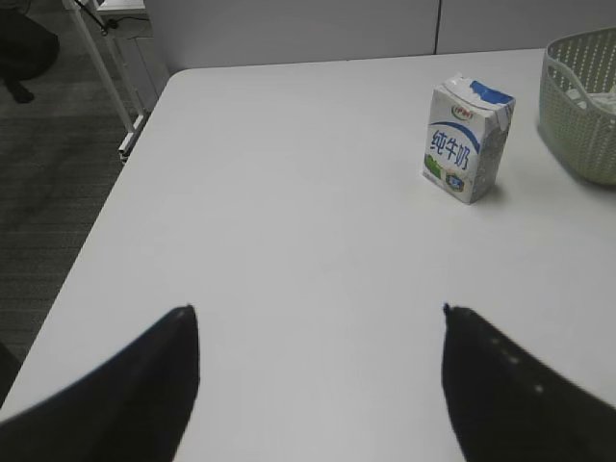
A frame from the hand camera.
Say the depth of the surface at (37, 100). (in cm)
202.9
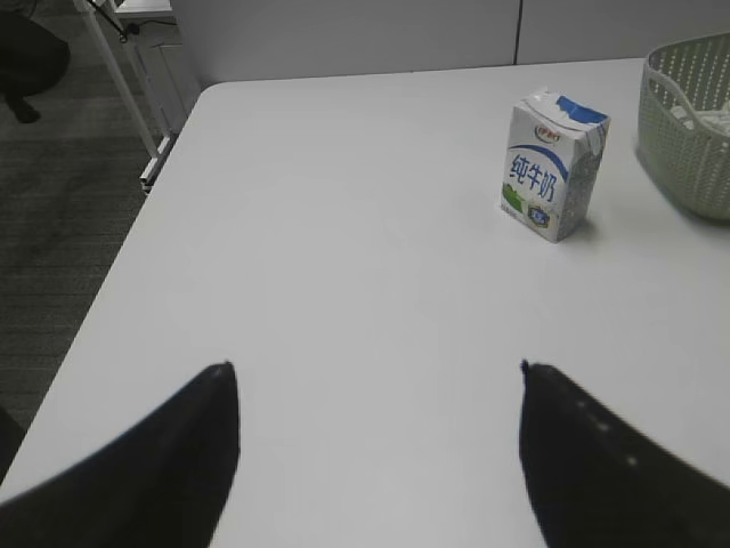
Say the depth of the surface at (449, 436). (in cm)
35.4
